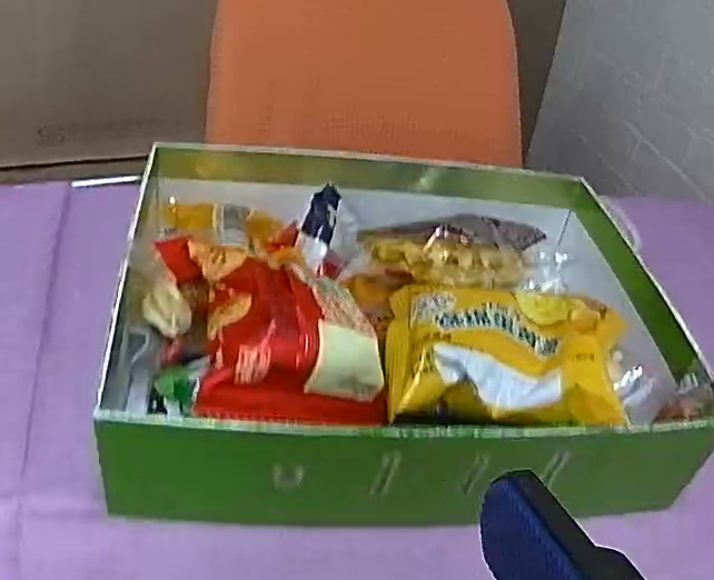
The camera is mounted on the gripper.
Ranking point (268, 391) and point (445, 17) by depth, the farther comes out as point (445, 17).
Between point (108, 119) and point (443, 326), the one more in the foreground is point (443, 326).
From the viewpoint of this photo, point (484, 191) is 43 cm away.
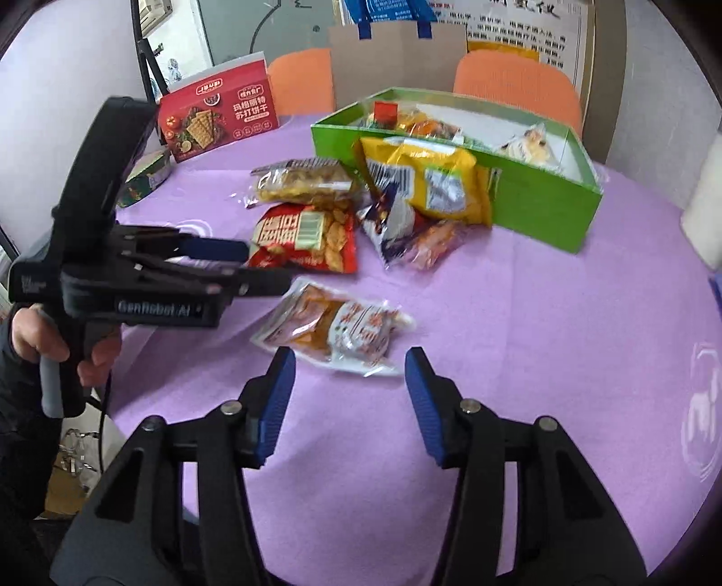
Ranking point (365, 253) and point (444, 172) by depth, the farther comes out as point (365, 253).
Between point (393, 156) and point (235, 183), the one more in the foreground is point (393, 156).
From the viewpoint of this photo, point (237, 363) is 17 cm away.
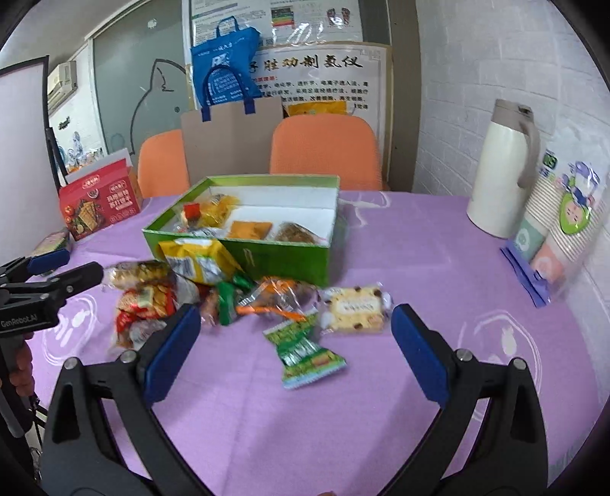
Ranking point (302, 40) and point (234, 372) by depth, the farther comes out as point (302, 40).
Between point (332, 100) and point (199, 361), the one more in the foreground is point (199, 361).
From the viewpoint of this photo, point (197, 386) is 18 cm away.
